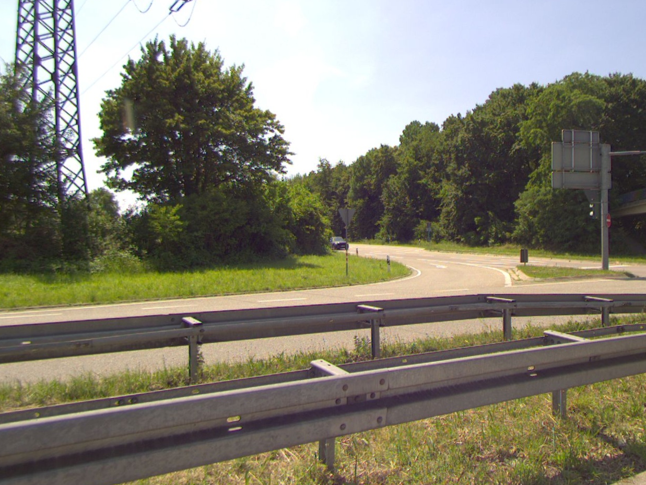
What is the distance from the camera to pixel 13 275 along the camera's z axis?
1623 centimetres

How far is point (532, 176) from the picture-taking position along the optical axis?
55.4m

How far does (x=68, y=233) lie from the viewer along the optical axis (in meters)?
21.9

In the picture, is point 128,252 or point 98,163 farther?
point 98,163

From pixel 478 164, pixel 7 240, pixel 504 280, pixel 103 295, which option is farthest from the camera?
pixel 478 164

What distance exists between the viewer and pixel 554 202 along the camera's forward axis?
5244 cm

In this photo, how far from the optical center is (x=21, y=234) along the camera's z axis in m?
20.8

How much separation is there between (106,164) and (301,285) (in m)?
16.6

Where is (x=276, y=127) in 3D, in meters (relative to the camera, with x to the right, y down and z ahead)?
(-2.67, -6.47, 30.06)

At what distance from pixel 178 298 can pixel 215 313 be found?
382 centimetres

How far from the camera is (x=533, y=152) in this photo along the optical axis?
62612mm

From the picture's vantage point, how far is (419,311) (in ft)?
21.3

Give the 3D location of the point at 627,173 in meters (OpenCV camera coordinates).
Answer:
(34.22, -7.38, 55.50)

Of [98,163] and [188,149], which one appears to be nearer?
[98,163]

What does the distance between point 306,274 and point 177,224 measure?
578 cm

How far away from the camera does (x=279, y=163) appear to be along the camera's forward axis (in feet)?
93.1

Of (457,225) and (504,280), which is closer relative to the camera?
(504,280)

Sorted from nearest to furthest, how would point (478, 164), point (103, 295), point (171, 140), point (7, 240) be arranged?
point (103, 295), point (7, 240), point (171, 140), point (478, 164)

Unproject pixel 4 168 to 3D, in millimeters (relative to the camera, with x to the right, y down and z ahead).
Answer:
(-12194, -2750, 20531)

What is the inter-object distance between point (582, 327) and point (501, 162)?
7187cm

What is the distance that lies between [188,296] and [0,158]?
11.6 meters

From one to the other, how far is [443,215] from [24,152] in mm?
64072

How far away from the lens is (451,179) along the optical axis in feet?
228
